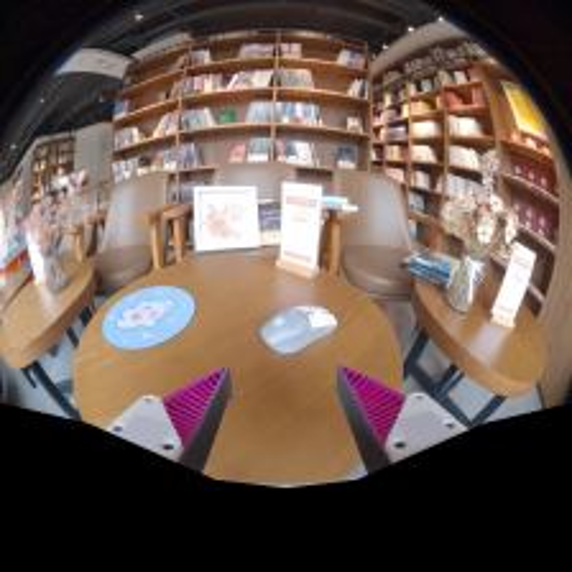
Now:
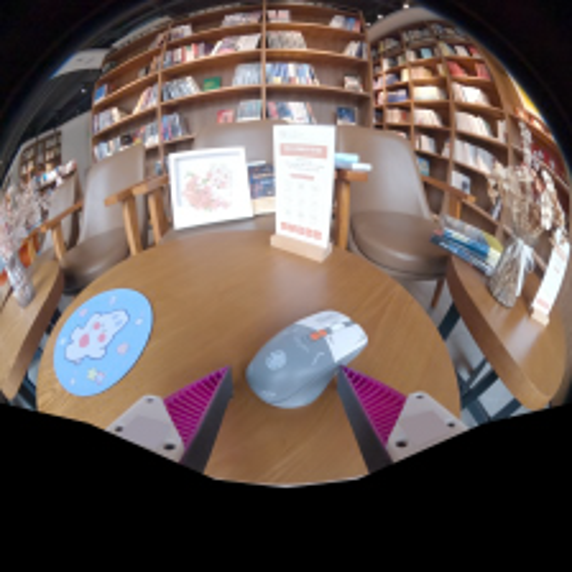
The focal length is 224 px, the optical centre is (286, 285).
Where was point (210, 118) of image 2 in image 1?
[223, 151]
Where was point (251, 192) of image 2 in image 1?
[260, 226]
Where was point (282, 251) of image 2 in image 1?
[283, 270]
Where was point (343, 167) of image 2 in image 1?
[334, 208]
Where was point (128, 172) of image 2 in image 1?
[153, 195]
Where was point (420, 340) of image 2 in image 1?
[373, 325]
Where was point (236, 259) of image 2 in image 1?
[251, 273]
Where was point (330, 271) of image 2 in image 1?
[316, 284]
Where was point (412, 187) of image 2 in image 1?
[398, 223]
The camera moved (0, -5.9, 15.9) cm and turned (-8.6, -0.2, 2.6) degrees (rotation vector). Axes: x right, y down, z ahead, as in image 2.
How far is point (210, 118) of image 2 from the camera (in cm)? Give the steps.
Same point in image 1: (223, 151)
Lens distortion: too large to triangulate
Estimated depth ≈ 148.7 cm
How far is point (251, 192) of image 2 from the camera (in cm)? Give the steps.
Same point in image 1: (260, 226)
Lens distortion: too large to triangulate
Estimated depth ≈ 79.1 cm
